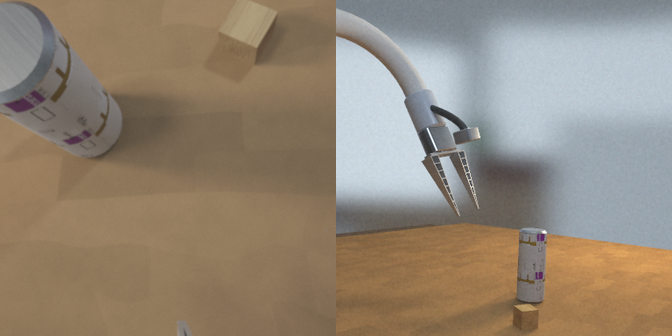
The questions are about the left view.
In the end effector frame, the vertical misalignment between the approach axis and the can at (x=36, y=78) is 8 cm up.
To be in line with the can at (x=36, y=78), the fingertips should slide 3 cm left.
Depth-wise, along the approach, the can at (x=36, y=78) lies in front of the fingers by 7 cm.
